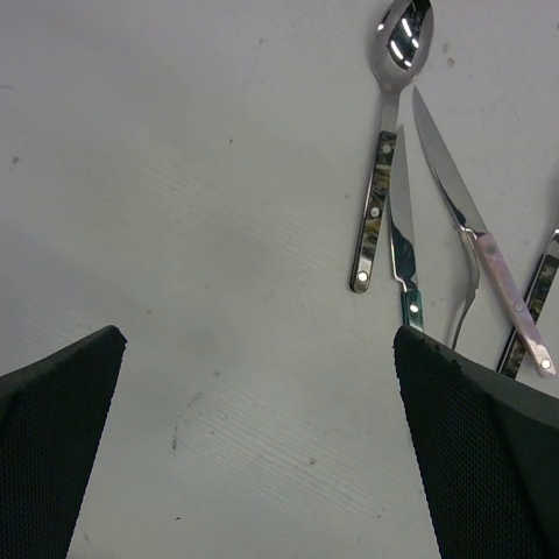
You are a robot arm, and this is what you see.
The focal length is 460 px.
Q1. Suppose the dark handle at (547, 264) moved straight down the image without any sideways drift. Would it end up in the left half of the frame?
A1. No

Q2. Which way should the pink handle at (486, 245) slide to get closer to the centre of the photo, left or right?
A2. Left

